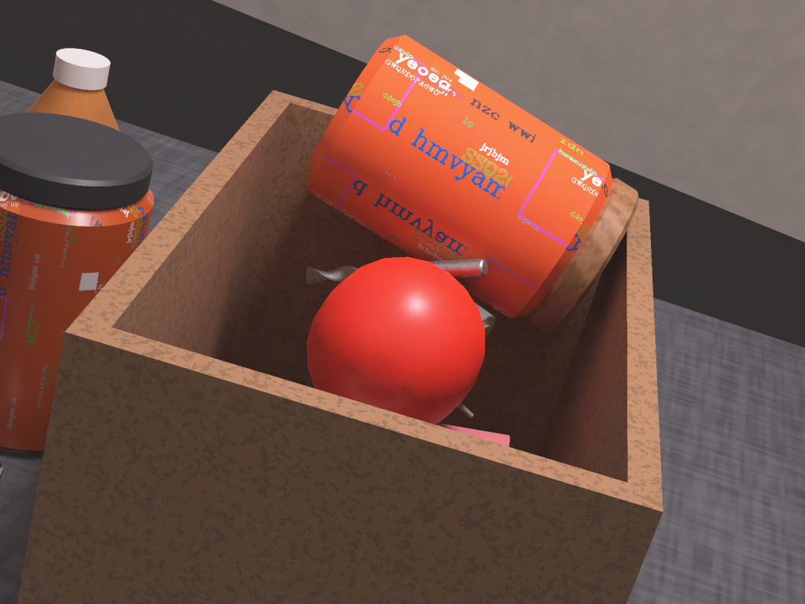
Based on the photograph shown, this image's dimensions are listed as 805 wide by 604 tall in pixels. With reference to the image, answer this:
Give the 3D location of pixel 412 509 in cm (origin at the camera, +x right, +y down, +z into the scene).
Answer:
(0.3, 6.8, 46.8)

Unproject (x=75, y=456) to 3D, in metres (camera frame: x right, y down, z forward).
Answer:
(-0.110, 0.052, 0.478)

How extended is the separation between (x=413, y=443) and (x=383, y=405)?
0.459ft

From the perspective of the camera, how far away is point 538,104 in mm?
3522

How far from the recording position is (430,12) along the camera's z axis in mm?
3585

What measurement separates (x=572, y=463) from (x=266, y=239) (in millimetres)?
221

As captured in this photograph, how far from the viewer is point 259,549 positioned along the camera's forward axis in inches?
19.00

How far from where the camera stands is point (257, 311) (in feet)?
2.529

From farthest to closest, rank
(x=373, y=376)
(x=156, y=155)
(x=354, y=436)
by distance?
(x=156, y=155) → (x=373, y=376) → (x=354, y=436)

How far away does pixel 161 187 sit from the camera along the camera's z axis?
102.0cm

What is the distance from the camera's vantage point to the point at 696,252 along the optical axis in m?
3.072

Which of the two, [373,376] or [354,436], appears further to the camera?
[373,376]

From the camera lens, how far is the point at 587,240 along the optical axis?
64.0 cm

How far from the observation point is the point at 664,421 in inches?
35.21

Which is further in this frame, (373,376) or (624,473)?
(373,376)

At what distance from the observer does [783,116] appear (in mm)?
3258

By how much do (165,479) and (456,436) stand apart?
9.9cm

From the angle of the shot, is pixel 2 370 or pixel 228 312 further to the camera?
pixel 228 312

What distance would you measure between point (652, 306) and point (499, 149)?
99 mm

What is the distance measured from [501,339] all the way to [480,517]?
0.974 feet

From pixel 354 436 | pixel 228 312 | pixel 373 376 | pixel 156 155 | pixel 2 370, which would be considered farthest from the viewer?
pixel 156 155

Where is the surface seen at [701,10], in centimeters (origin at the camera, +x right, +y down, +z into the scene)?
(68.5, -66.7, 327.6)

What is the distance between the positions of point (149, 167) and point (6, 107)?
1.514ft
